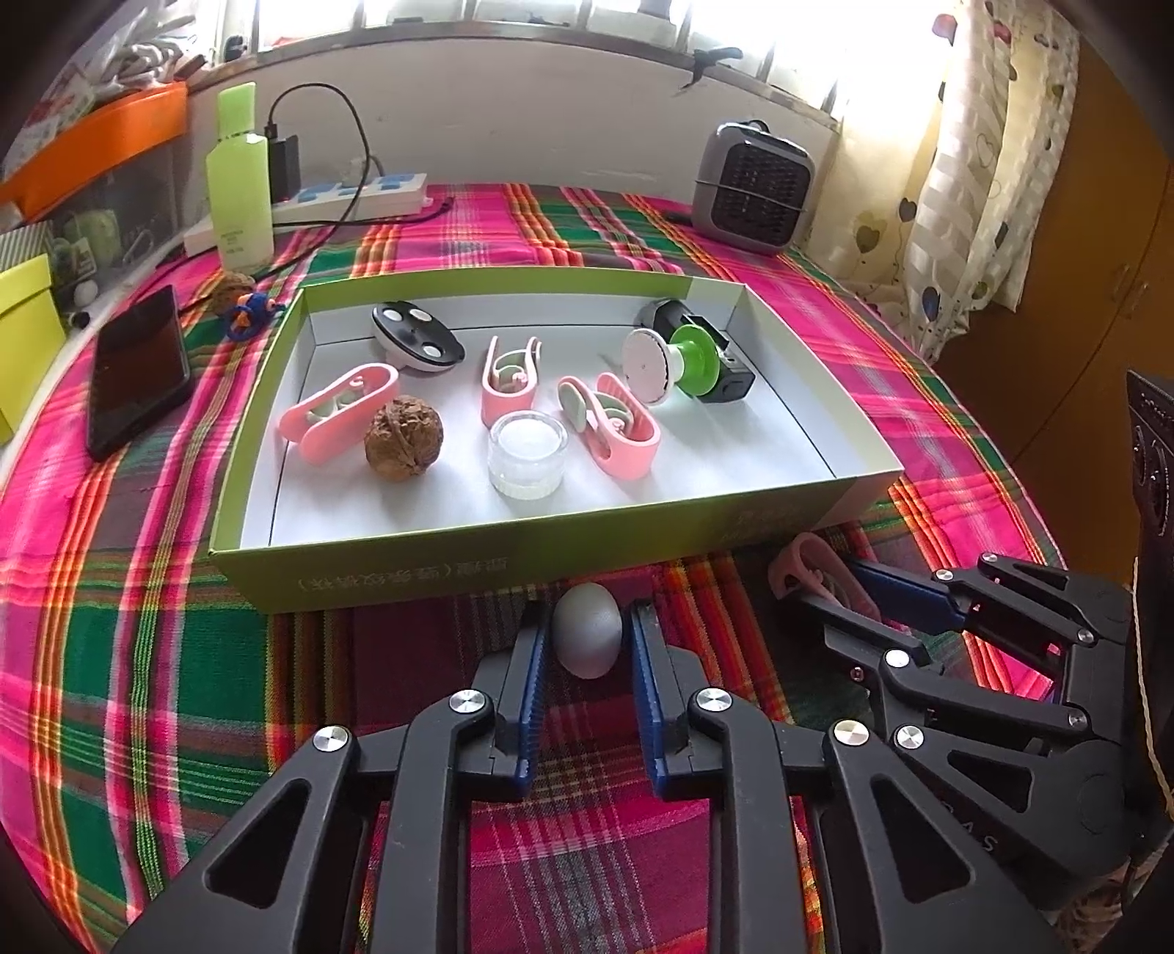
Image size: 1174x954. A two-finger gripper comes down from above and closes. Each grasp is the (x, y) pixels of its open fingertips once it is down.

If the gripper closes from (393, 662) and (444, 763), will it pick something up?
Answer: No

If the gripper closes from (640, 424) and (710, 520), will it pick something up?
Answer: No

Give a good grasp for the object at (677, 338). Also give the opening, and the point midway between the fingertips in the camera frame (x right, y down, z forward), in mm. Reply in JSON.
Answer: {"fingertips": [[606, 354], [660, 423]], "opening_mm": 49, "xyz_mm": [20, -50, 194]}

